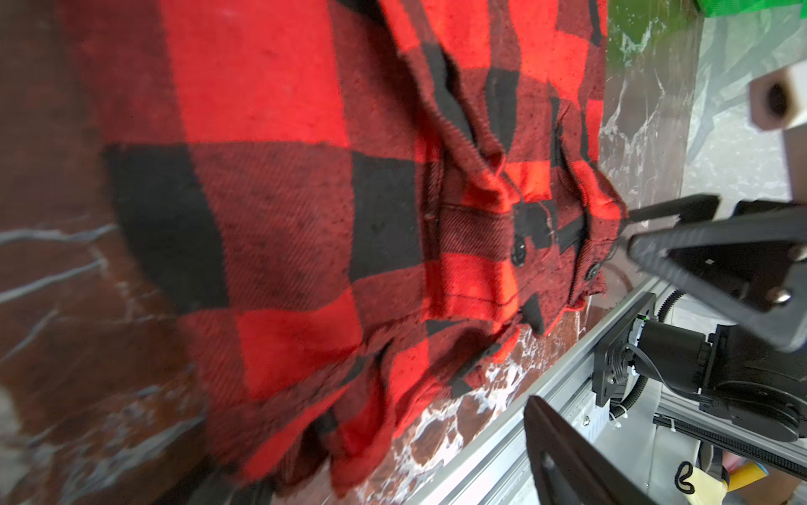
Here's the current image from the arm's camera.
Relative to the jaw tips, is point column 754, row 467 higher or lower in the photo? lower
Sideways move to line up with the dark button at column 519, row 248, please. 0.049 metres to the right
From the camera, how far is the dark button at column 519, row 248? approx. 0.115 metres
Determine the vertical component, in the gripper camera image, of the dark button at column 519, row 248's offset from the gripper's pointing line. 0.037 metres up
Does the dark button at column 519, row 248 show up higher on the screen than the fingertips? yes
